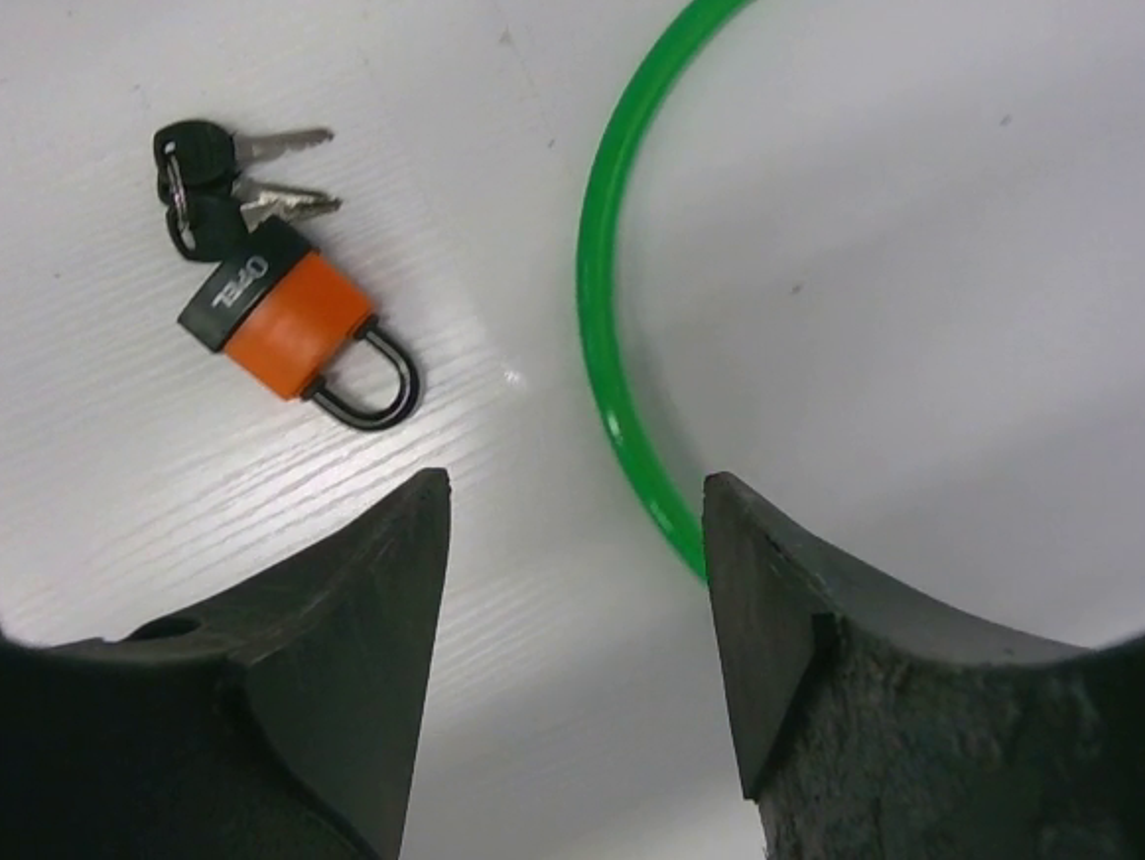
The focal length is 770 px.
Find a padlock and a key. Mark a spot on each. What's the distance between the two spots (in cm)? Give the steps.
Padlock: pixel (276, 308), depth ≈ 23.4 cm
Key: pixel (209, 154), depth ≈ 24.2 cm
Difference across the image ≈ 5.5 cm
Depth difference = 24.2 - 23.4 = 0.8 cm
Straight-line distance = √(difference across the image² + depth difference²) = √(5.5² + 0.8²) = 5.6 cm
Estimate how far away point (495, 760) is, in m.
0.27
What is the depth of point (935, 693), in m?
0.05
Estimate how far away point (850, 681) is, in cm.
6.8
